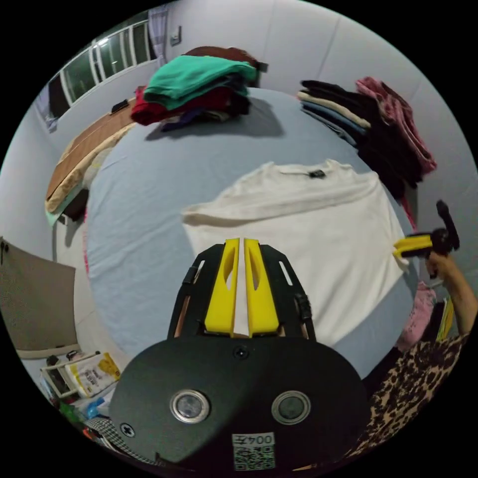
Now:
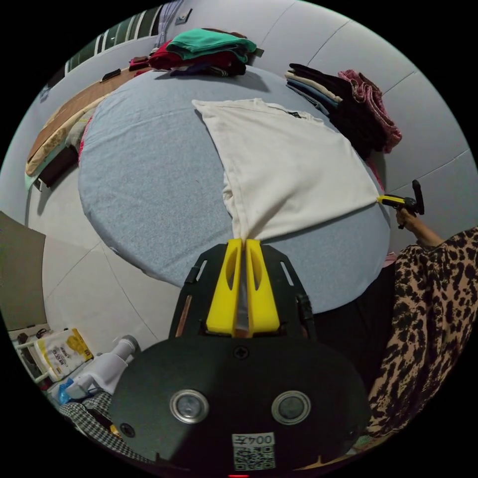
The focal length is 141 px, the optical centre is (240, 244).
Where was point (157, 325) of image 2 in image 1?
hidden
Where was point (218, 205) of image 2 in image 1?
hidden
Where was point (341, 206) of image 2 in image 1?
[356, 321]
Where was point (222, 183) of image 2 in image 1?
hidden
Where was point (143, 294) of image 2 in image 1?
hidden
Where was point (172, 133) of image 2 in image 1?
[165, 273]
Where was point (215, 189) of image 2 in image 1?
hidden
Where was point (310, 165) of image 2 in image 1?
[330, 281]
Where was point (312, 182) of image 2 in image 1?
[327, 311]
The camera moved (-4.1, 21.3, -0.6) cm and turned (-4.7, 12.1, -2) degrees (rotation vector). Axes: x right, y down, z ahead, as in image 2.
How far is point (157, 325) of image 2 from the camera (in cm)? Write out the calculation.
Match in image 1: hidden, so can't triangulate
Depth ≈ 74.9 cm
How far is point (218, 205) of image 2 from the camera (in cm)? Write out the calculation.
Match in image 1: hidden, so can't triangulate
Depth ≈ 17.7 cm
